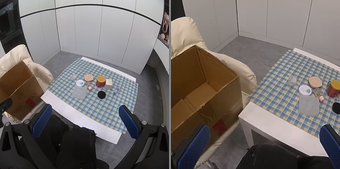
| pixel (x=221, y=9) to the open cardboard box @ (x=190, y=93) depth separation (m) | 0.673 |
| pixel (x=271, y=117) distance to camera (m) | 0.465 |
| pixel (x=181, y=92)/pixel (x=258, y=56) closer to camera | pixel (x=181, y=92) |
| estimated depth of pixel (x=301, y=70) (m) | 0.624 |
| camera depth of pixel (x=333, y=29) (m) | 1.089 |
